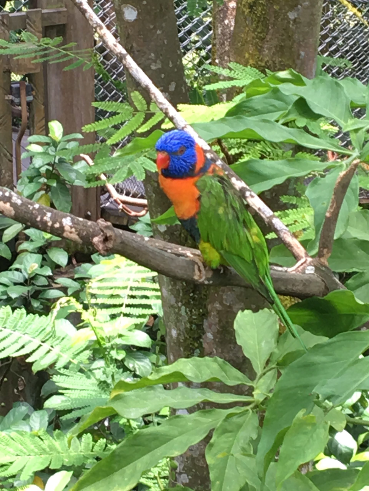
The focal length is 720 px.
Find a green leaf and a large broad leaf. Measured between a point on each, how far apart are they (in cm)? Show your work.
Green leaf: pixel (262, 133), depth ≈ 69.4 cm
Large broad leaf: pixel (155, 403), depth ≈ 67.5 cm
Gap in the image plane ≈ 27.6 cm
Depth gap = 69.4 - 67.5 = 1.9 cm
Distance = √(gap in the image plane² + depth gap²) = √(27.6² + 1.9²) = 27.7 cm
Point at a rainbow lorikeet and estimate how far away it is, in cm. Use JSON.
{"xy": [215, 216], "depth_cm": 79.5}
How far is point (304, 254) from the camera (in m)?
0.696
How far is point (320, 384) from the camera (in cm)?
58.7
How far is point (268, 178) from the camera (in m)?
0.707
